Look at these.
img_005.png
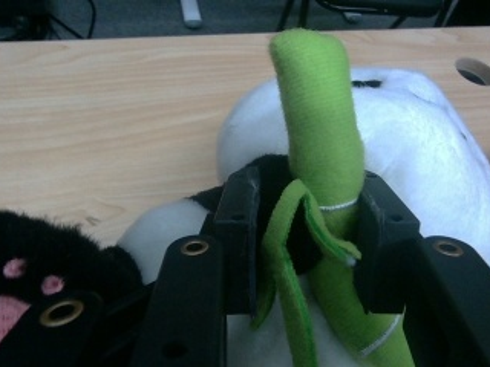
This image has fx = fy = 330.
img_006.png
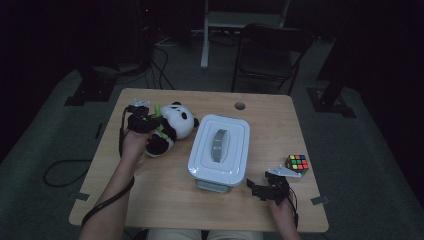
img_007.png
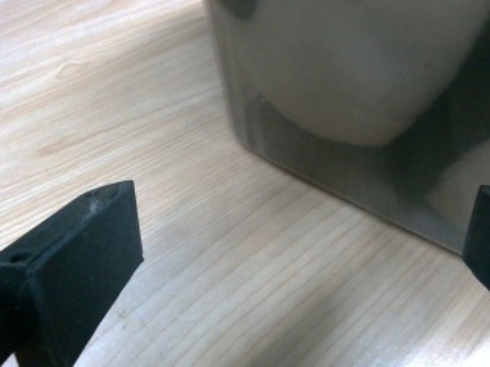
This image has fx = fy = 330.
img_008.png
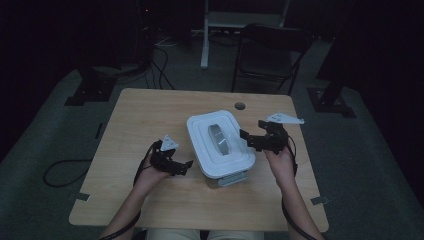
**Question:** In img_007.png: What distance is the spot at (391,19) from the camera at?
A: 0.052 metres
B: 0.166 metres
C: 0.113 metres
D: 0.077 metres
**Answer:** D: 0.077 metres

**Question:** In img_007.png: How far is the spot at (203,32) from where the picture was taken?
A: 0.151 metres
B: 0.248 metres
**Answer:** B: 0.248 metres

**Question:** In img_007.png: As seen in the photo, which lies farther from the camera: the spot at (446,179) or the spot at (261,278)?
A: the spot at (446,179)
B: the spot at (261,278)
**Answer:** B: the spot at (261,278)

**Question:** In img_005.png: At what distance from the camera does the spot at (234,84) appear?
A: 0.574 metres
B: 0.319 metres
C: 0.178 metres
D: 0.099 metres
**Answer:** B: 0.319 metres

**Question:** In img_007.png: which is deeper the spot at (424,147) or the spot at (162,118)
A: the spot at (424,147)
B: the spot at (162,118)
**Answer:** B: the spot at (162,118)

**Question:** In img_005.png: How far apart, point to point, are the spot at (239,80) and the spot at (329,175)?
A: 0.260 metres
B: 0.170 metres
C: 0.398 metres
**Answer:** A: 0.260 metres

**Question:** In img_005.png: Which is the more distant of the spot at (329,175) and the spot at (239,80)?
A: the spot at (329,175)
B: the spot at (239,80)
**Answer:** B: the spot at (239,80)

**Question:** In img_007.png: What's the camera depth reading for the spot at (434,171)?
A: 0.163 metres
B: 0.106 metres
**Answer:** B: 0.106 metres

